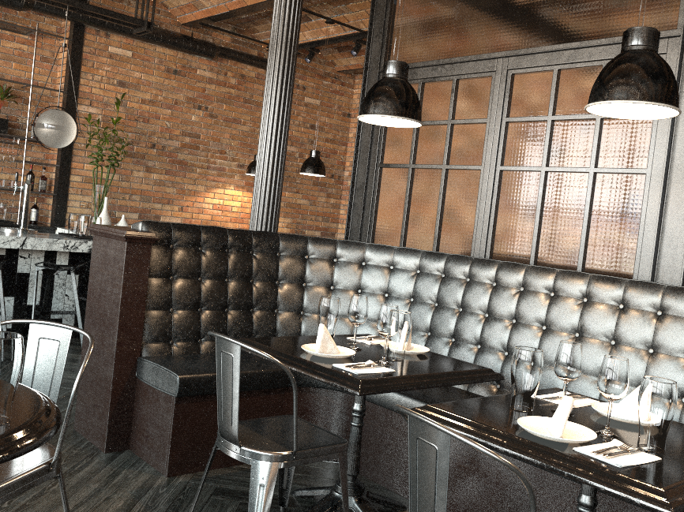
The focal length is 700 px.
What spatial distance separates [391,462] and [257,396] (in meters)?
0.77

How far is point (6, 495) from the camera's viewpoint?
205 cm

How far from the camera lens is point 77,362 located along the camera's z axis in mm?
5450

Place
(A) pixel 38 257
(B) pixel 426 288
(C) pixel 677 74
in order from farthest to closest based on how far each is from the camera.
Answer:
(A) pixel 38 257, (B) pixel 426 288, (C) pixel 677 74

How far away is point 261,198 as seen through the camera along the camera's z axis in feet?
15.7

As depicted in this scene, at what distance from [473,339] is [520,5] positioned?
211cm

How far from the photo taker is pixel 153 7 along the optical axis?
6.48 m

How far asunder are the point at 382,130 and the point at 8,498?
3729mm

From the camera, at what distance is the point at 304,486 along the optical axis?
3.47m

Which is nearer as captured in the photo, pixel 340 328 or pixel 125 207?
pixel 340 328

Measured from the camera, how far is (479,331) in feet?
12.4

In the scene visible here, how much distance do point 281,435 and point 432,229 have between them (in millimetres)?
2354

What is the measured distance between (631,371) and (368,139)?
2.78 metres

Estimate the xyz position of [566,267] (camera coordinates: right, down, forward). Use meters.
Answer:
(1.28, 0.07, 4.00)

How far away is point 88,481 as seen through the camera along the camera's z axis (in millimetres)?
3242

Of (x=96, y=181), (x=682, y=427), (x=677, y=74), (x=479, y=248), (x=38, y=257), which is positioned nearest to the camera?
(x=682, y=427)

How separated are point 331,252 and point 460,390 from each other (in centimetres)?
121

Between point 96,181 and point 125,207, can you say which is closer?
point 96,181

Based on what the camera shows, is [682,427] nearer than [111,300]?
Yes

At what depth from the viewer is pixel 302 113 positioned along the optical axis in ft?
32.4

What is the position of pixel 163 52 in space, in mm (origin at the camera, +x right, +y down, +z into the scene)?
(-2152, -2452, 8397)

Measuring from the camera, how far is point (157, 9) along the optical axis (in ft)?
27.2

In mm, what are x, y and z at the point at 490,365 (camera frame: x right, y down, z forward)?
(781, 575, 3679)
